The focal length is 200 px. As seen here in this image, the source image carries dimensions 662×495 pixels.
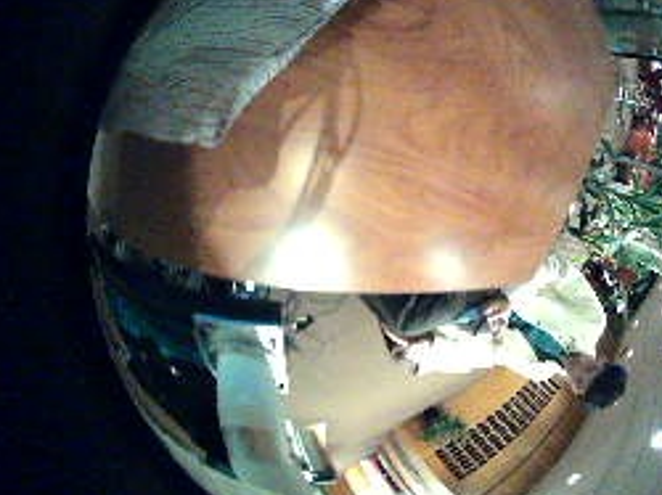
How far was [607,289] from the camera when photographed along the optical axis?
1393 millimetres

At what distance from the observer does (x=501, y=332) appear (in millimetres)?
576

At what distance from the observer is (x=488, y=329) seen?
548 millimetres

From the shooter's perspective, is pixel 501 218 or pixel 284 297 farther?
pixel 284 297

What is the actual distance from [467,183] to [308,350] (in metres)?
1.58

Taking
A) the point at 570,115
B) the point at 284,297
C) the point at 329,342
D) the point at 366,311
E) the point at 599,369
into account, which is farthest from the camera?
the point at 329,342

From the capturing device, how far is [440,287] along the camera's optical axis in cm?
22.2

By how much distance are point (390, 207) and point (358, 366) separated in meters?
1.91

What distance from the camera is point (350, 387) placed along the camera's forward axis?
6.323ft

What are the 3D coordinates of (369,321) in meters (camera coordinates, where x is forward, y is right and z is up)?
(1.417, 0.235, -0.527)

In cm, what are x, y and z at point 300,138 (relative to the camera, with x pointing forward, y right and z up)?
(12.9, -2.5, 6.8)

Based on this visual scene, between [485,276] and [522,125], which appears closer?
[522,125]

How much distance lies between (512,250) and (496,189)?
0.13 metres

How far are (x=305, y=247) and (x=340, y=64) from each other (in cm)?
13.2

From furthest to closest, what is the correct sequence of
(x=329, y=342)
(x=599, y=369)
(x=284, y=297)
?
(x=329, y=342) → (x=284, y=297) → (x=599, y=369)

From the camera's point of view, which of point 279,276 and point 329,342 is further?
point 329,342

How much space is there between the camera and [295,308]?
48.63 inches

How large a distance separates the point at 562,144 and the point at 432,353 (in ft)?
2.39

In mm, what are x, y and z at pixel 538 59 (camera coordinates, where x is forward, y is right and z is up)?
(69, 186, 210)

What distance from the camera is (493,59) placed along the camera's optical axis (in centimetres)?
8.5

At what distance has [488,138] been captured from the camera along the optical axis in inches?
5.01

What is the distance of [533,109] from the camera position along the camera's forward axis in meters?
0.10

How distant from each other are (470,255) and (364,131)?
0.624 feet
